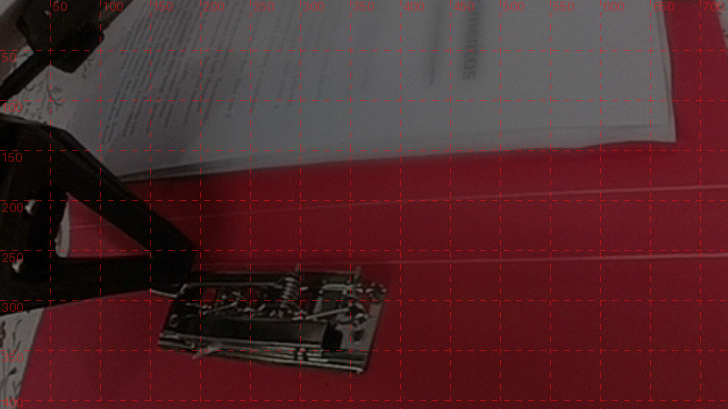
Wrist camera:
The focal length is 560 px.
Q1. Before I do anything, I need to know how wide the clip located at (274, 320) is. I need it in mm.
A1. ~32 mm.

